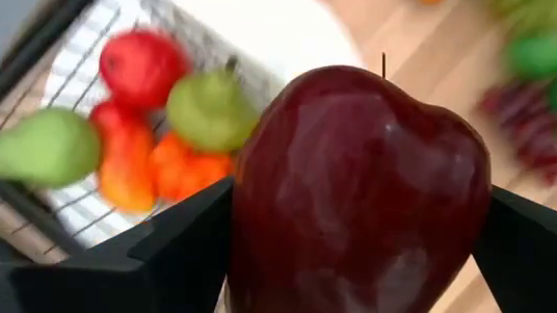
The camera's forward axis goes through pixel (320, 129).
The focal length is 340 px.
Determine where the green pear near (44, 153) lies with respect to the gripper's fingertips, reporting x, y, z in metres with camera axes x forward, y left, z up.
0.159, 0.233, -0.001
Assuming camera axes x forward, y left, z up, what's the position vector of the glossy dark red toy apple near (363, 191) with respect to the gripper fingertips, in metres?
-0.039, 0.001, 0.006
